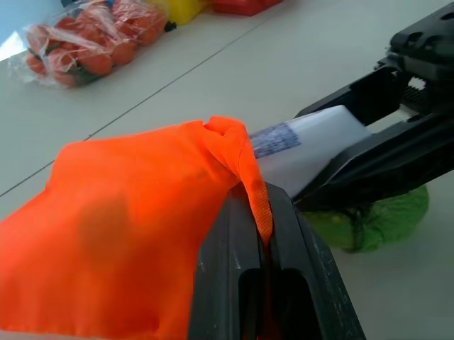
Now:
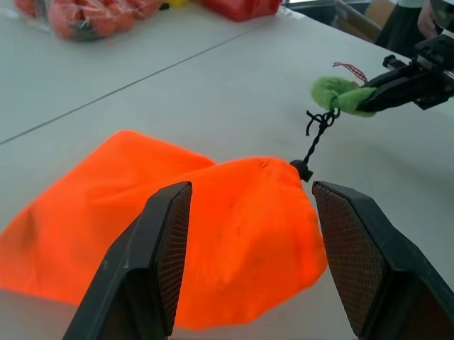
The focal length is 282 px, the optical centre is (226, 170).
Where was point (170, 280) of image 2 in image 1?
on the gripper
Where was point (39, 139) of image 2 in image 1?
[11, 199]
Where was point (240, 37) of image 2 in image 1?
[253, 30]
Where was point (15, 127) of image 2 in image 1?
out of view
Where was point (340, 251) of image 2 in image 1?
on the gripper
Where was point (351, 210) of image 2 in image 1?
on the gripper
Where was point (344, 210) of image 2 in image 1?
on the gripper
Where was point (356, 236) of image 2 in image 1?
on the gripper
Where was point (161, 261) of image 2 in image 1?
on the gripper
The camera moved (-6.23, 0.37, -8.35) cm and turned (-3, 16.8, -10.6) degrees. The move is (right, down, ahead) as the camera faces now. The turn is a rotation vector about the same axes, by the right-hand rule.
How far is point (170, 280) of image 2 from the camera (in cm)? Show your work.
Match in image 1: it moves with the camera, so can't triangulate
Depth by eye ≈ 7.0 cm
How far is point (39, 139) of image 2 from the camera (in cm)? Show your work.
Match in image 1: (11, 199)
Lens distortion: small
Corrected for the turn = (11, 199) rotated by (3, -16.8, 10.6) degrees = (-164, 128)
Shift in x = -164 - 39 = -203 px
Pixels from centre = -164 - 226 = -390 px
Depth = (focal length * move right - pixels from centre * move ahead) / shift = (282 * (-6.23) - (-390) * (-8.35)) / (-203) = (-1756.86 - 3256.5) / (-203) = -5013.36 / (-203) = 24.7 cm
